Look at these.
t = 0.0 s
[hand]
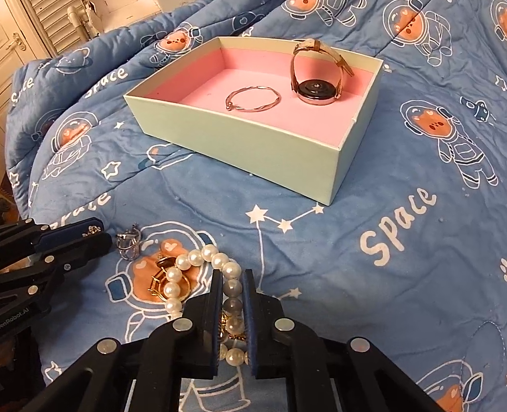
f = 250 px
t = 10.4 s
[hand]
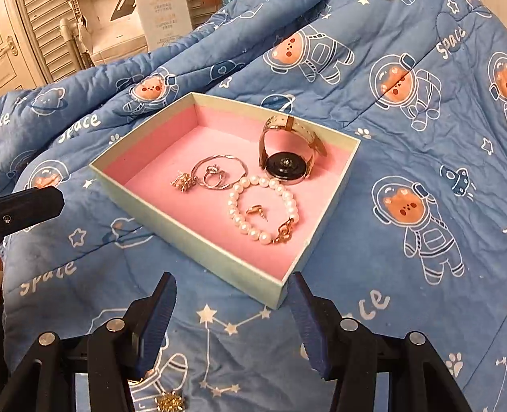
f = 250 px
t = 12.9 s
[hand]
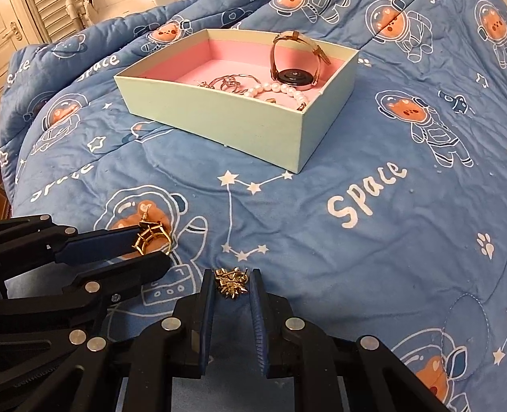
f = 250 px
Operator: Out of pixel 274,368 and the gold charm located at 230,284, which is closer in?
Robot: pixel 274,368
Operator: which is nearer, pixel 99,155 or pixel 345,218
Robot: pixel 345,218
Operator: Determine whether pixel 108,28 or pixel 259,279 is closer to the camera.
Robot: pixel 259,279
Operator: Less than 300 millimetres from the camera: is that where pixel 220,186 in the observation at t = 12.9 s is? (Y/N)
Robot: Y
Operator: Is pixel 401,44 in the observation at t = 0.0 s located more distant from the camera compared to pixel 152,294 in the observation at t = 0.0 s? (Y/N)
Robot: Y
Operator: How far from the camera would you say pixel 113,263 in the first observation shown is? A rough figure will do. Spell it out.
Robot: one hundred forty-eight millimetres
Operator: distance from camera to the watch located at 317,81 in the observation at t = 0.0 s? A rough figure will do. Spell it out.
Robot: two hundred twenty-eight millimetres
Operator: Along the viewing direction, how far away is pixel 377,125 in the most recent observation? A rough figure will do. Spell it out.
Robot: one hundred eighty-nine millimetres
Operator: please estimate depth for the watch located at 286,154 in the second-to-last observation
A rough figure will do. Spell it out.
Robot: two hundred forty-four millimetres
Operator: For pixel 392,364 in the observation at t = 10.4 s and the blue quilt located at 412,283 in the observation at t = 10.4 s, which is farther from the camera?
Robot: the blue quilt located at 412,283 in the observation at t = 10.4 s
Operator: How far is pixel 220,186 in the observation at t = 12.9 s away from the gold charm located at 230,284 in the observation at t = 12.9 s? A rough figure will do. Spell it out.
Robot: sixty-seven millimetres
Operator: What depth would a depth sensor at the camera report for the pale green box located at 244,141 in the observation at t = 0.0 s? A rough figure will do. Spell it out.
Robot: one hundred fifty-four millimetres
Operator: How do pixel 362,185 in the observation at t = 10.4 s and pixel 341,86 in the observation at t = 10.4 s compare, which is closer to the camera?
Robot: pixel 362,185 in the observation at t = 10.4 s
